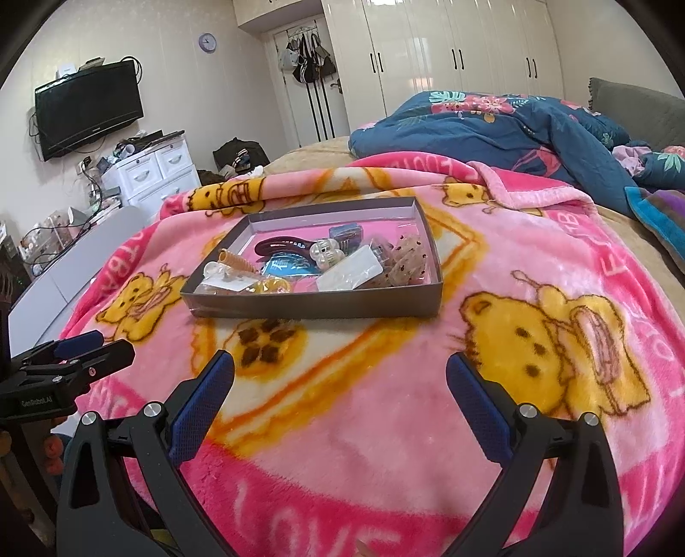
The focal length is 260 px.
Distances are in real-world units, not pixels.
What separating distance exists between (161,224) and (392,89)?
251.2cm

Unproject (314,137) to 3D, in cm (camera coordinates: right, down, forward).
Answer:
(-34.4, -189.9, 309.4)

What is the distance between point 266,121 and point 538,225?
10.515ft

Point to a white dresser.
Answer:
(150, 172)

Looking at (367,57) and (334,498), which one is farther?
(367,57)

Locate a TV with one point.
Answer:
(88, 114)

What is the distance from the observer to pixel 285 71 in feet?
8.254

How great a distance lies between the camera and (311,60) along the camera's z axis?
7.565ft

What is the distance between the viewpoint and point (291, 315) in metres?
0.271

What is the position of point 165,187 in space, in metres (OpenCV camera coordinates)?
(-1.034, -0.555, 1.235)

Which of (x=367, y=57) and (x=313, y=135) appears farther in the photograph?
(x=313, y=135)

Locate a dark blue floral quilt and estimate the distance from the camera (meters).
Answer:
(492,124), 0.452 meters

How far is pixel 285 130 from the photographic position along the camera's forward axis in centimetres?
308.0

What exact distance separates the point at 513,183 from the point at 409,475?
526 mm

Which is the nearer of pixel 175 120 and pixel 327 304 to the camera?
pixel 327 304

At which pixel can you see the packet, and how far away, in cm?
(350, 271), 27.0 cm

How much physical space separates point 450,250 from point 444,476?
27.4 cm

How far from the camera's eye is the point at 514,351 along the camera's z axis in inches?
7.27

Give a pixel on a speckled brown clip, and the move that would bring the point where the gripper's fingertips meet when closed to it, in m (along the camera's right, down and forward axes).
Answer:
(407, 262), offset (0.063, -0.055, 0.118)

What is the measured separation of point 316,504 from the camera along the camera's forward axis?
0.408 ft

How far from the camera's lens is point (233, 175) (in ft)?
5.615

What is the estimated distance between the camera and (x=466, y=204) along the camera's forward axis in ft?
1.372
